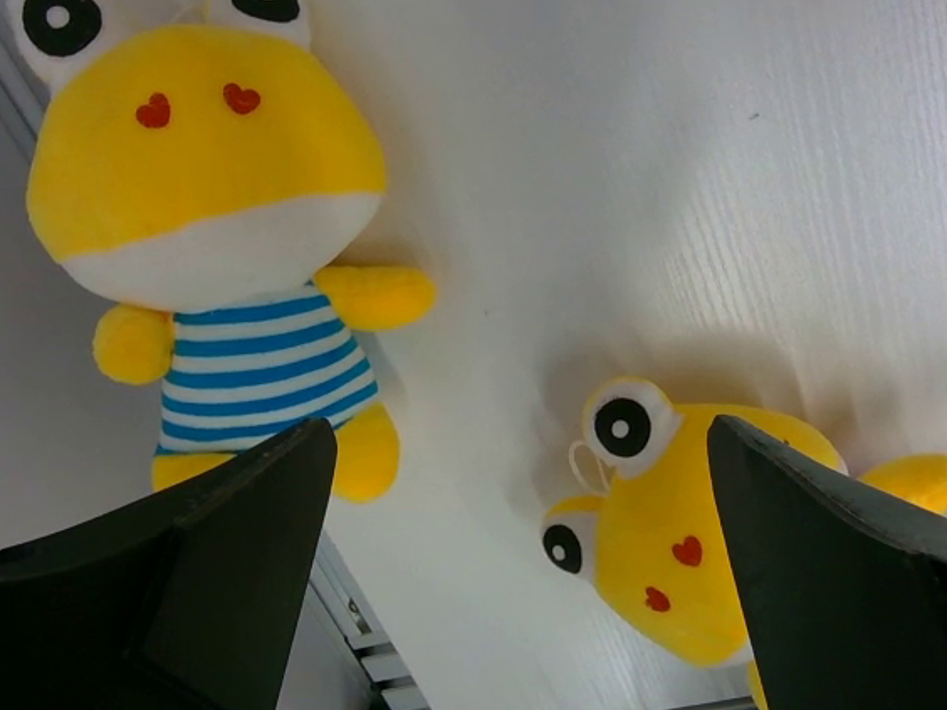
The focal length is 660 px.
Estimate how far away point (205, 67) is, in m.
0.205
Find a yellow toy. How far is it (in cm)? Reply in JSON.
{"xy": [209, 168], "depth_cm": 20.4}
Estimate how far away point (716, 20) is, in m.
0.240
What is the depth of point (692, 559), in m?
0.240
